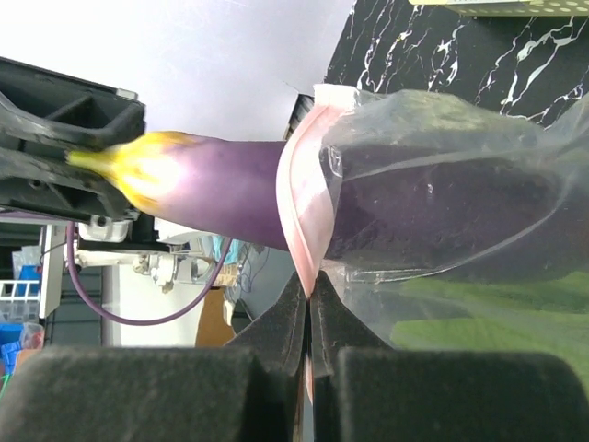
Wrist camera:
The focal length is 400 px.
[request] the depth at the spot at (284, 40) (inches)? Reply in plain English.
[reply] The camera is separated from the spot at (284, 40) by 27.2 in.
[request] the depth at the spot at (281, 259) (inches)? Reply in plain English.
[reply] The camera is separated from the spot at (281, 259) by 31.7 in.
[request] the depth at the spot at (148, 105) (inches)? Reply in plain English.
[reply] The camera is separated from the spot at (148, 105) by 27.1 in.
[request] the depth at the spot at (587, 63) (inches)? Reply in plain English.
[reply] The camera is separated from the spot at (587, 63) by 12.8 in.
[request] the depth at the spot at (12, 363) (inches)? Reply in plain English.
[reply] The camera is separated from the spot at (12, 363) by 87.7 in.
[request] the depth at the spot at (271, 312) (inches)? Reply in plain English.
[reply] The camera is separated from the spot at (271, 312) by 4.0 in.
